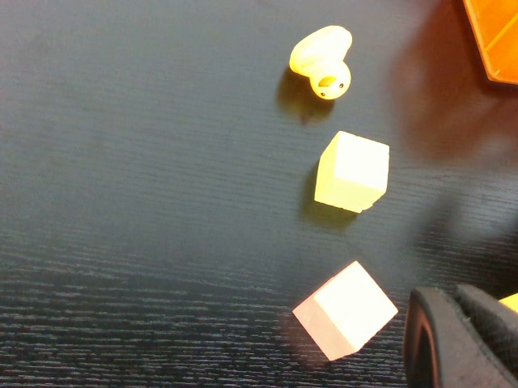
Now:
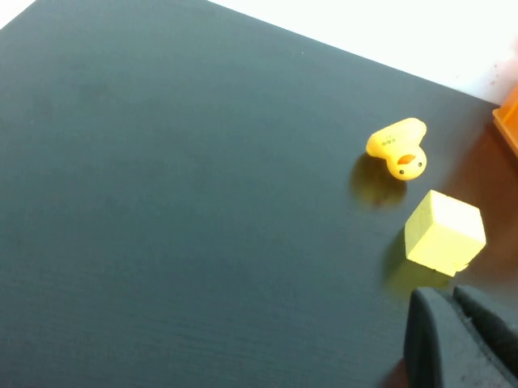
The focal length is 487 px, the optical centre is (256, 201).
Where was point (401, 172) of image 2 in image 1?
[323, 94]
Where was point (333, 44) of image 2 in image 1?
out of view
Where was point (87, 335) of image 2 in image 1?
out of view
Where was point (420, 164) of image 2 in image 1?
[341, 85]
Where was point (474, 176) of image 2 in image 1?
[413, 74]
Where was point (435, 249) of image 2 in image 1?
[339, 194]
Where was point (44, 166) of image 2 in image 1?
out of view
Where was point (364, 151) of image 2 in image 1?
[288, 65]
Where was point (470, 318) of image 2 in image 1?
on the gripper
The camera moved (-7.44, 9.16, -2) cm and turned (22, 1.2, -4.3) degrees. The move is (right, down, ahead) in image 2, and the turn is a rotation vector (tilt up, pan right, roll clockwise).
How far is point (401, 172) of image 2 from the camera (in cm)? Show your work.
Same point in image 1: (323, 94)
Lens distortion: small
With the camera's turn undone = (323, 94) rotated by (-22, -1.2, 4.3) degrees = (313, 288)
Disparity in y = 288 − 172 = 116 px
Pixels from centre = 288 − 201 = 87 px
Depth = (focal length × move down − pixels from centre × move ahead) / disparity = (487 × 9.16 − 87 × (-2)) / 116 = (4460.92 − (-174)) / 116 = 4634.92 / 116 = 40.0 cm
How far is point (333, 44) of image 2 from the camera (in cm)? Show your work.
Same point in image 1: out of view, so can't triangulate
Estimated depth ≈ 59.3 cm
